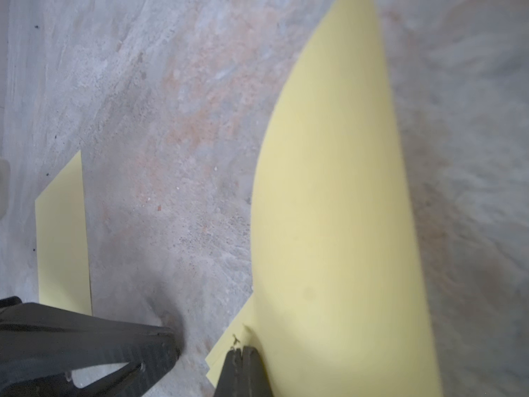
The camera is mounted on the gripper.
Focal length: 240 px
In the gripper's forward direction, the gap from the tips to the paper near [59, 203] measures 16.4 cm.
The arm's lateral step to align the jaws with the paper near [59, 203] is 18.9 cm left.
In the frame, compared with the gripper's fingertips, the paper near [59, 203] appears higher.
